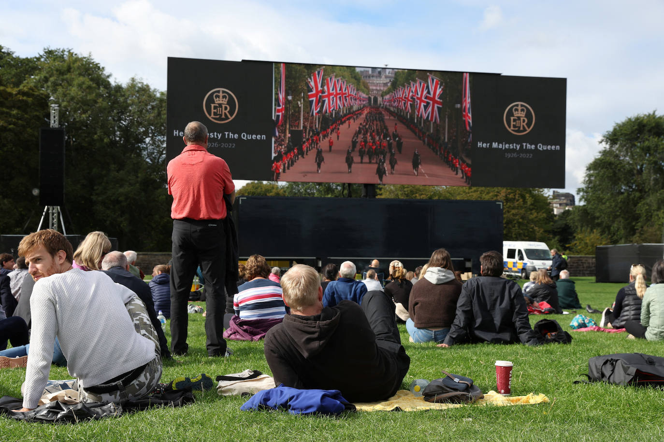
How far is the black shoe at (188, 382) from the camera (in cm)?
406.2
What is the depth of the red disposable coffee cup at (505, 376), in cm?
406.2
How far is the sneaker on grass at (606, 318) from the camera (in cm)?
941.4
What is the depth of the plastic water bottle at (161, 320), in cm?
872.7
